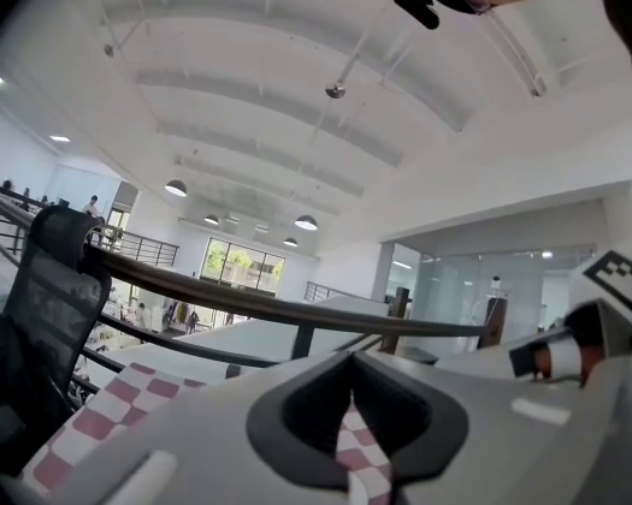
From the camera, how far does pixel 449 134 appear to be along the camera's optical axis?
1.938m

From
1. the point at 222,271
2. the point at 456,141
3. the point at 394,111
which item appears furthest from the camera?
the point at 222,271

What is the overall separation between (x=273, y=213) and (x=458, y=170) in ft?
16.161

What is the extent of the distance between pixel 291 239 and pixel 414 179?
152.05 inches

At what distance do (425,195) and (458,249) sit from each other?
1.946m

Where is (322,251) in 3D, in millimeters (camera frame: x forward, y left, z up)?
(5574, -180, 20)

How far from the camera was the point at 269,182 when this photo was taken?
4.623m

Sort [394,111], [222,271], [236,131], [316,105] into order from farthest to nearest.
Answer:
[222,271] > [236,131] > [316,105] > [394,111]

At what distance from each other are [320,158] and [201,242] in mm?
4223

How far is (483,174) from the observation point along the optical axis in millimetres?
1400

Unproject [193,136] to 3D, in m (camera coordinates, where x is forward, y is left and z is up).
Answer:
(3.300, 2.710, 2.492)

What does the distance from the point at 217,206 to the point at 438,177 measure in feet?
19.042

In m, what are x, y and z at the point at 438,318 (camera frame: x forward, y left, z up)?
(3.479, -2.827, -1.534)

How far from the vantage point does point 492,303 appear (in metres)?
1.114

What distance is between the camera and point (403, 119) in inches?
86.32

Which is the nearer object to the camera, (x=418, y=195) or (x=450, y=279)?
(x=418, y=195)

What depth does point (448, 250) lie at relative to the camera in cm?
347.5

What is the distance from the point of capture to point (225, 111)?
110.00 inches

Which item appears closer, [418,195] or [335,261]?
[418,195]

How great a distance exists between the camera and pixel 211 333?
165.9 centimetres

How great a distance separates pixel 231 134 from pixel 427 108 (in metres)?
3.600

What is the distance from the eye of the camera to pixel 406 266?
4.111m

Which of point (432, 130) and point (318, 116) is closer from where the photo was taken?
point (432, 130)
